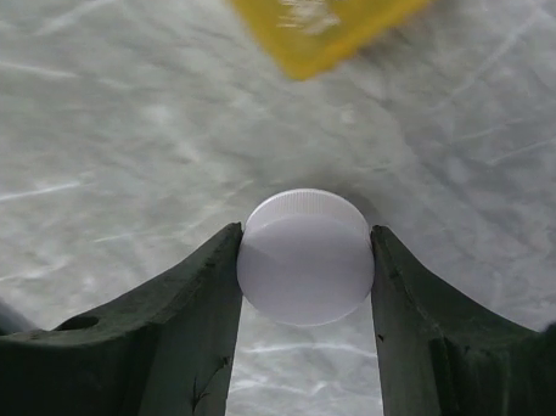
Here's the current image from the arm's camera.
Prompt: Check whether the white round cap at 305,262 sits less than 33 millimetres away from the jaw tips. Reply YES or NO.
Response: YES

